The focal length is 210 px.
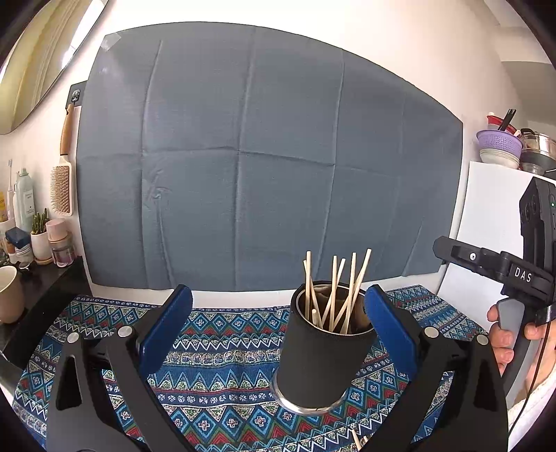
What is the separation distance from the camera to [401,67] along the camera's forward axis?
16.06 inches

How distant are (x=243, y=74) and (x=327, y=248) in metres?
0.426

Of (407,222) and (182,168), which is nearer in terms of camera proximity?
(182,168)

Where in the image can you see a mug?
[9,296]

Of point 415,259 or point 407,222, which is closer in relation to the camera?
point 407,222

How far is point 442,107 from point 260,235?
0.732m

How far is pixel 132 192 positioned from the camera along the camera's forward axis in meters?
0.355

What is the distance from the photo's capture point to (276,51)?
339 mm

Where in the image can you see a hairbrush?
(63, 177)

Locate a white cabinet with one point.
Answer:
(487, 223)

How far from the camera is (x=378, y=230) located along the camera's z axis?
1.724ft

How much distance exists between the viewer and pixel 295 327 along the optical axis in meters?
0.197

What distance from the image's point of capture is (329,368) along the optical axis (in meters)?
0.181

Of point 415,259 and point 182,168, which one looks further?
point 415,259

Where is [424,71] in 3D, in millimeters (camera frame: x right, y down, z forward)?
(473, -499, 425)

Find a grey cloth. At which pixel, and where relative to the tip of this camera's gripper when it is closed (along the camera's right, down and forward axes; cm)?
(261, 167), offset (-3.1, -14.9, 27.5)

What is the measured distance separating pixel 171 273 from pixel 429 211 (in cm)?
76.1

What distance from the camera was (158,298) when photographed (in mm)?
417

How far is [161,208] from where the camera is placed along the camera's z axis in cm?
38.0

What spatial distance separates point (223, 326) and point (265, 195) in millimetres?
269

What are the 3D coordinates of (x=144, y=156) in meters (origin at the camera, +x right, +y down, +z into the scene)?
(-0.258, -0.135, 0.342)

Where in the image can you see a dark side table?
[38,278]

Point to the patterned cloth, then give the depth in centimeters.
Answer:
(215, 365), 27.4 centimeters
